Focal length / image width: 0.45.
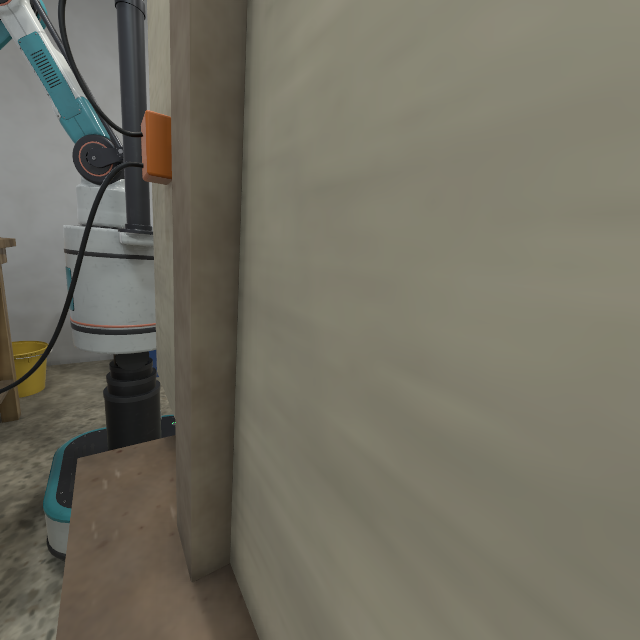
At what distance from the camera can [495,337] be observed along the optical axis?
8.3cm

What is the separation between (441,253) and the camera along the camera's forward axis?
0.095 m

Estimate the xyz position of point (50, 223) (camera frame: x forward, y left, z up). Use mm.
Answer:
(1999, 1757, 629)

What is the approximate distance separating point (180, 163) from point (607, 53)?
24.1 cm

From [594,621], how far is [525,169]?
0.343 ft

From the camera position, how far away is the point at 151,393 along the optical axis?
1.001 meters

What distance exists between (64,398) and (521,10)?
7.616ft

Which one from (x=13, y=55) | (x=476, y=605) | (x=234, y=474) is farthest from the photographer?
(x=13, y=55)

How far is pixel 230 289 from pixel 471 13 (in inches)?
7.87

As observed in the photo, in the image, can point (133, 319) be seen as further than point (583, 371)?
Yes

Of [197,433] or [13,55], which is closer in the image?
[197,433]

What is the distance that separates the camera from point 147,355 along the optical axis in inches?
38.04

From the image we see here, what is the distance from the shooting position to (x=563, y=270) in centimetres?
7.0

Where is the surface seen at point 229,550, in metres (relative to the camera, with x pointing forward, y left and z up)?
(0.295, 0.087, -0.222)

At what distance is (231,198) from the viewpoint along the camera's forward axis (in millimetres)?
224

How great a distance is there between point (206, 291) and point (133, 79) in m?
0.759

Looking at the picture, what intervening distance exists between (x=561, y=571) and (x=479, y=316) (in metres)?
0.063

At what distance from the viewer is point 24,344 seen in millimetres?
1855

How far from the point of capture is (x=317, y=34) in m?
0.141

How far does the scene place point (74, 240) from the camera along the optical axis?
0.793m

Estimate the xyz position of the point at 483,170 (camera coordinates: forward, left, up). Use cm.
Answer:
(8.3, -4.4, 4.0)

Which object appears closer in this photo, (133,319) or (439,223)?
(439,223)

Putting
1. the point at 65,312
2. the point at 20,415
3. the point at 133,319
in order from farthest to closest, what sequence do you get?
the point at 20,415
the point at 133,319
the point at 65,312
